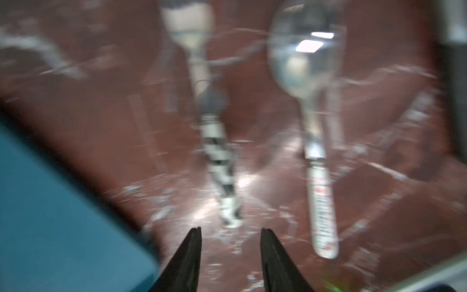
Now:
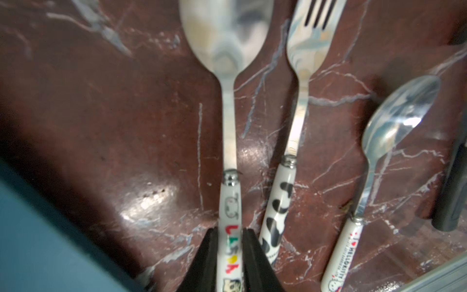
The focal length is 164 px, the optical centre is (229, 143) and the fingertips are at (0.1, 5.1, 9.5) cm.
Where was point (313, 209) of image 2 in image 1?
[264, 162]
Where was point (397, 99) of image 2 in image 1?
[282, 26]
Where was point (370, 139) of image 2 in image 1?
[282, 78]
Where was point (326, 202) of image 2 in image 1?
[276, 152]
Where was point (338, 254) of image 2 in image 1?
[312, 205]
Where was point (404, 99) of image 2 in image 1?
[289, 23]
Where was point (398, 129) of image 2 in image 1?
[307, 58]
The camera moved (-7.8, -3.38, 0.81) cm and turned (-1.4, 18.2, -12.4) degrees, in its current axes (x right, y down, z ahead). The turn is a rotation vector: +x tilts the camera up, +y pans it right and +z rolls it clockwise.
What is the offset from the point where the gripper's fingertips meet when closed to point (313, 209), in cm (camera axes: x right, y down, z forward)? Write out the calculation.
Match in image 1: (264, 162)
Lens distortion: small
With the camera's turn undone = (264, 162) rotated by (1.4, -18.2, 12.4) degrees = (207, 159)
Disparity in x = 207 - 313 = -106 px
Pixels from centre = 207 - 229 = -22 px
Depth = (focal length * move right - pixels from centre * move ahead) / disparity = (164 * (-7.8) - (-22) * 0.81) / (-106) = (-1279.2 - (-17.82)) / (-106) = -1261.38 / (-106) = 11.9 cm
Right of the camera: about 6.1 cm
Down from the camera: about 4.4 cm
From the fingertips = (right, down, depth) - fingertips = (6.1, 4.4, 11.9) - (0.1, 5.1, 9.5) = (6.0, -0.7, 2.4) cm
Between the fingers? no
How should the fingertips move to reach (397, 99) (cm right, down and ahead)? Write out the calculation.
Match in image 1: (282, 26)
Lens distortion: small
With the camera's turn undone = (282, 26) rotated by (1.4, -18.2, 12.4) degrees = (252, 36)
Disparity in x = 252 - 397 = -145 px
Pixels from centre = 252 - 229 = 23 px
Depth = (focal length * move right - pixels from centre * move ahead) / disparity = (164 * (-7.8) - 23 * 0.81) / (-145) = (-1279.2 - 18.63) / (-145) = -1297.83 / (-145) = 9.0 cm
Right of the camera = (x - centre x) * depth / focal length = (397 - 229) * 9.0 / 164 = 9.2 cm
Down from the camera = (y - centre y) * depth / focal length = (99 - 143) * 9.0 / 164 = -2.4 cm
From the fingertips = (right, down, depth) - fingertips = (9.2, -2.4, 9.0) - (0.1, 5.1, 9.5) = (9.1, -7.5, -0.5) cm
Between the fingers? no
